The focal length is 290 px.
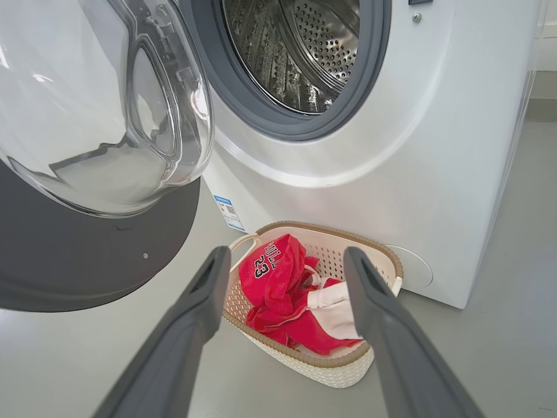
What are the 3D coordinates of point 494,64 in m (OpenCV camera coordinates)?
(0.197, -0.132, 0.255)

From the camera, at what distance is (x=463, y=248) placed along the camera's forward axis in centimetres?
40.2

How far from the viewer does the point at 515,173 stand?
712 millimetres

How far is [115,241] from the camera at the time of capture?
0.325 meters

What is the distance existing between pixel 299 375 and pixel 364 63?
1.586 ft

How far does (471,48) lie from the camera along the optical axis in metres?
0.257

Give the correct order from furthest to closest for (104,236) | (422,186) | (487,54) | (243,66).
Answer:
(243,66) → (422,186) → (104,236) → (487,54)

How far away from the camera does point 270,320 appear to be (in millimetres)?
477

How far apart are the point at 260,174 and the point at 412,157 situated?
29.5 centimetres

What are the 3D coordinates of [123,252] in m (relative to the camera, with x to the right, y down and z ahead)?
(-0.183, 0.051, 0.334)

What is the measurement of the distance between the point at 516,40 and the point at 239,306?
20.33 inches

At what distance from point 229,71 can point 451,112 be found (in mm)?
385

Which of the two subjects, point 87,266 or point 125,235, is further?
point 125,235

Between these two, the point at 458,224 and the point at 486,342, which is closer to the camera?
the point at 458,224

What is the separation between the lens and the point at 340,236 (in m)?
0.536

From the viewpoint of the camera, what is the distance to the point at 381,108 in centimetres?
36.4

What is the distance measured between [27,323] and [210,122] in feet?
2.838

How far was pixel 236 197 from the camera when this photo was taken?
2.293 ft

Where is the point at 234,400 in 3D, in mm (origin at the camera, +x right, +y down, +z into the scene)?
(-74, 324, 481)

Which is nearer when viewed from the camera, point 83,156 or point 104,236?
point 83,156

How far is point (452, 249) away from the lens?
0.414 m

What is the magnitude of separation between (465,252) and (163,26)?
0.492 m

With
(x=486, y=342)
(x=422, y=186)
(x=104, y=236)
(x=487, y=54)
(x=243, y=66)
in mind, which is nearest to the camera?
(x=487, y=54)
